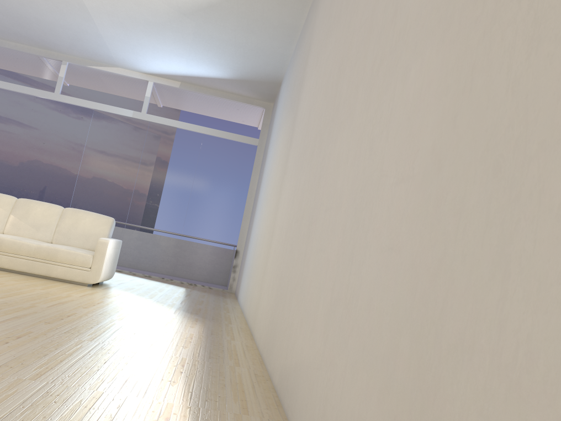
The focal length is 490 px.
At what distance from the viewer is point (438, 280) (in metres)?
1.00

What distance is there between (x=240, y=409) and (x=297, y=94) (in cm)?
336

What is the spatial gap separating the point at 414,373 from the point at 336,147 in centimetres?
147

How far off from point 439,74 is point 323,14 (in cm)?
309

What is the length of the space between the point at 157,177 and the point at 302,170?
601 centimetres

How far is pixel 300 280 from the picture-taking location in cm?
255

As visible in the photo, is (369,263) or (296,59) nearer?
(369,263)

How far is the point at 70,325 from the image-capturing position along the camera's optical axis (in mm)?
3233

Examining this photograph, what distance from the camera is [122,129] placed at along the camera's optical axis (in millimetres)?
8828

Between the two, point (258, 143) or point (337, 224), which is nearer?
point (337, 224)

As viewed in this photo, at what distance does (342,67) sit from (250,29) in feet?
13.6

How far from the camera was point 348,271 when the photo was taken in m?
1.69

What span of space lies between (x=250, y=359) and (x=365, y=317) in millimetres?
2061

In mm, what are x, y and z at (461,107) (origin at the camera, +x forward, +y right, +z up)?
(1063, 393, 224)

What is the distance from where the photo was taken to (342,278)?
5.71ft

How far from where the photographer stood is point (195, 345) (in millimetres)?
3393

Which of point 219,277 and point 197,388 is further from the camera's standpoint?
point 219,277

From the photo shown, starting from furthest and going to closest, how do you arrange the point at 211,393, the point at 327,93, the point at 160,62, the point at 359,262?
the point at 160,62
the point at 327,93
the point at 211,393
the point at 359,262

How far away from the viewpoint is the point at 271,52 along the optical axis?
22.8ft

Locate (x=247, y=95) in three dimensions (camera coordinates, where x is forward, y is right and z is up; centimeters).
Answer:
(903, -62, 211)

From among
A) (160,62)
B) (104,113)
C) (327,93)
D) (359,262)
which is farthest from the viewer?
(104,113)

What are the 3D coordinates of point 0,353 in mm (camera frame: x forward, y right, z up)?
(2298, -1313, -669)

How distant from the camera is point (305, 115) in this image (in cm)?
386
